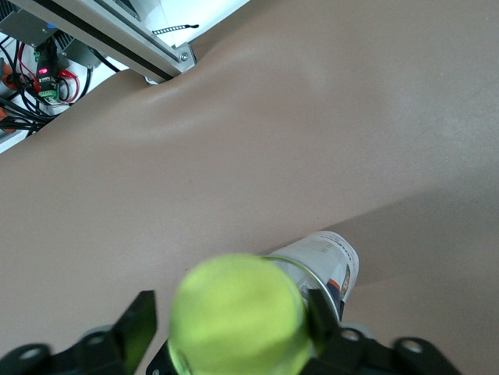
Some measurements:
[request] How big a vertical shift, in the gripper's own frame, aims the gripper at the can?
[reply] 7 mm up.
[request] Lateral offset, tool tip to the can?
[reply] 58 mm right.
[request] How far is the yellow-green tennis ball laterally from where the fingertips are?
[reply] 5 mm right.
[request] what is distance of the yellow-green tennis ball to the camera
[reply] About 127 mm.
